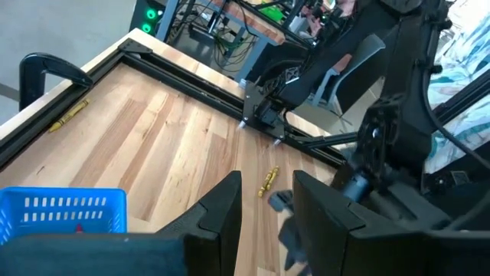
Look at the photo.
What advance is still needed to bring the fingertips level with the yellow crayon near x=70, y=114? 28.3 cm
Estimate how far the yellow crayon near x=70, y=114 sits to the left or right of the gripper tips. 29.1 cm to the left
How far is it from the fingertips to the basket near x=40, y=210? 29.2 cm
